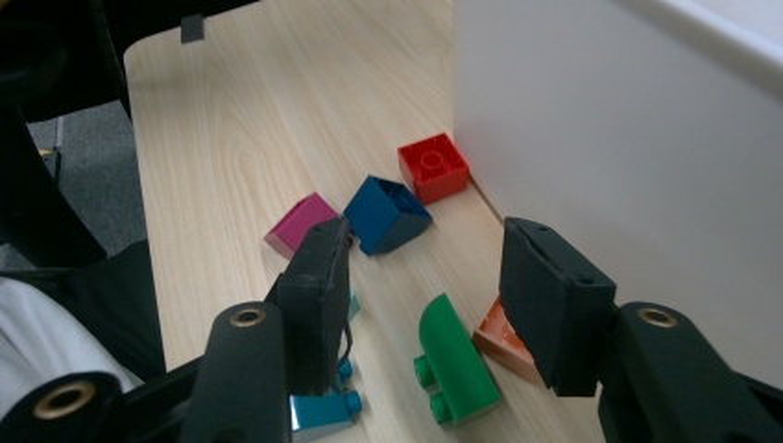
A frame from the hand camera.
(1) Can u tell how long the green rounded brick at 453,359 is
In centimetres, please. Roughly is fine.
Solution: Estimated 4 cm.
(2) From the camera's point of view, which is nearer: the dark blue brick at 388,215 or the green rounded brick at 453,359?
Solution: It looks like the green rounded brick is nearer.
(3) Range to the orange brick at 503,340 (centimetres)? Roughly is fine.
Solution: Its depth is about 17 cm.
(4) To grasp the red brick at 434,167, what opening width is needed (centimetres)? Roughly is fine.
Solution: I'd say 3 cm.
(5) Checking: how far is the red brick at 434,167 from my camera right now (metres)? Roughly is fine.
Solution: The depth is 0.23 m.
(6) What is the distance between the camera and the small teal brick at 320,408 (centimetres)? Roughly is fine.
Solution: About 16 cm from the camera.
